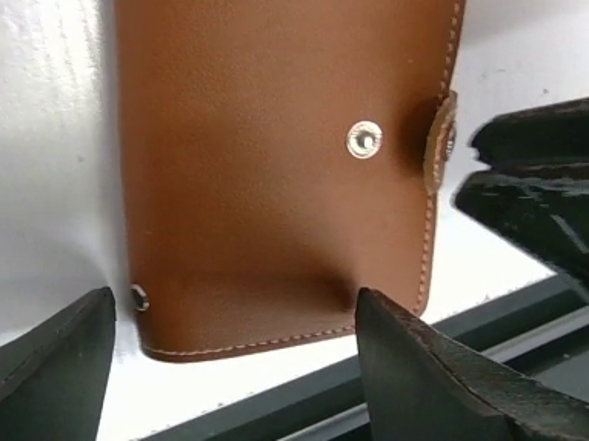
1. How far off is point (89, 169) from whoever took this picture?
roughly 13.2 cm
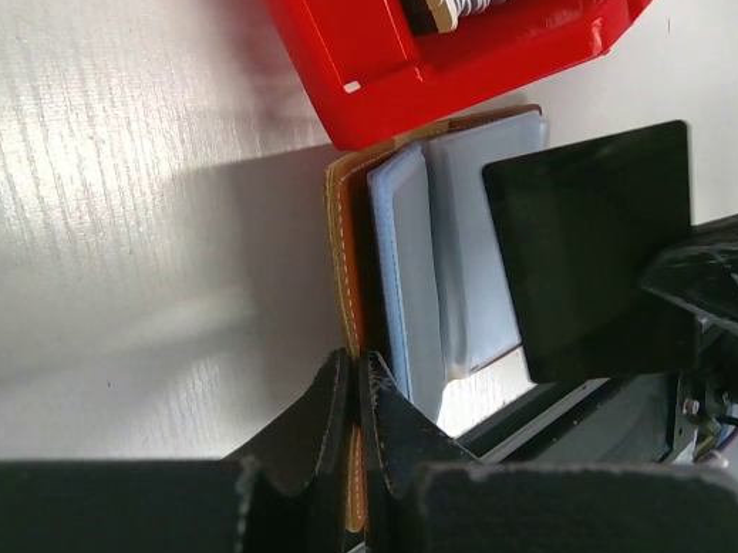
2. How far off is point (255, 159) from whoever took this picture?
roughly 15.9 cm
